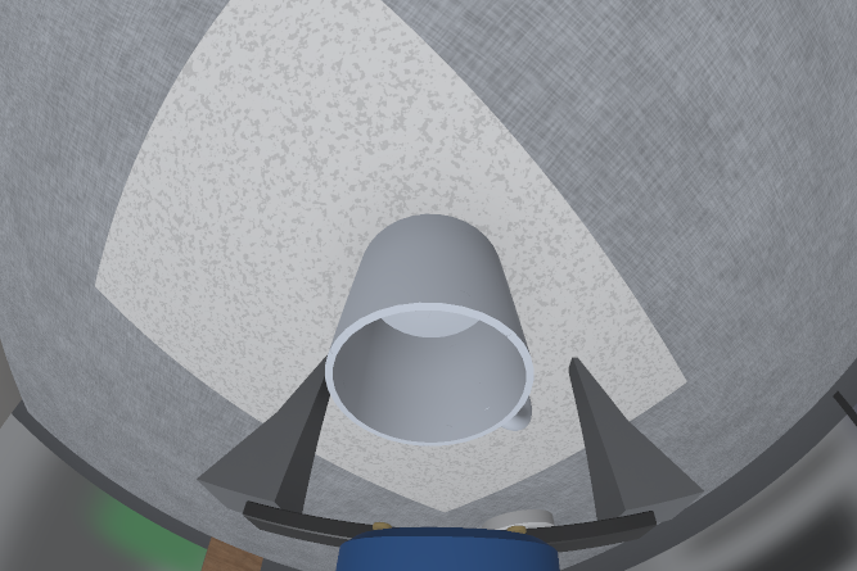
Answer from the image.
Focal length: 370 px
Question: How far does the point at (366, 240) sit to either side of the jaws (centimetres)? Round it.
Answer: 5 centimetres left.

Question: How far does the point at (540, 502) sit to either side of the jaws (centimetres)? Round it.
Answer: 10 centimetres right.

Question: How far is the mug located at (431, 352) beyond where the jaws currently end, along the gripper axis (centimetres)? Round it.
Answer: 4 centimetres.

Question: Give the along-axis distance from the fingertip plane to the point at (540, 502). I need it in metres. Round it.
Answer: 0.05 metres.

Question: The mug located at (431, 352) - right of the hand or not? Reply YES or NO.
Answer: NO.

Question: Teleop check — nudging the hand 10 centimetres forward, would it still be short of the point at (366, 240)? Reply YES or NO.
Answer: NO.

